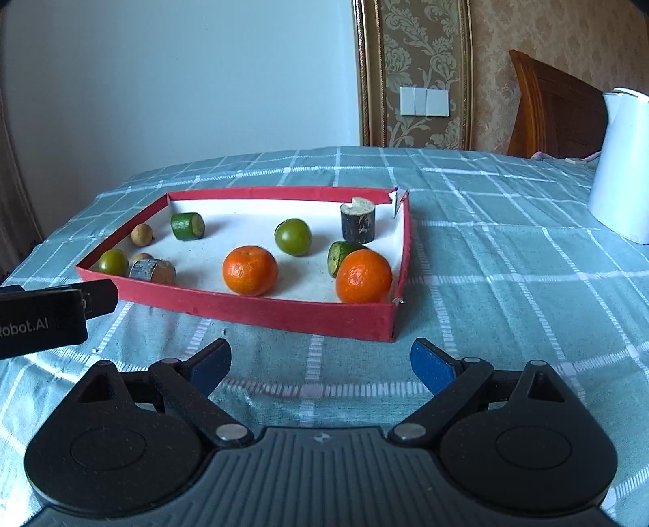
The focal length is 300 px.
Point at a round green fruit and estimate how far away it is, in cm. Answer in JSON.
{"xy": [291, 233], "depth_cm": 27.3}
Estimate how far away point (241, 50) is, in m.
0.69
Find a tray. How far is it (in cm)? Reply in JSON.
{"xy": [303, 303], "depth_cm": 18.5}
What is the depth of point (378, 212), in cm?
33.5
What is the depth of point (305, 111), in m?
0.83
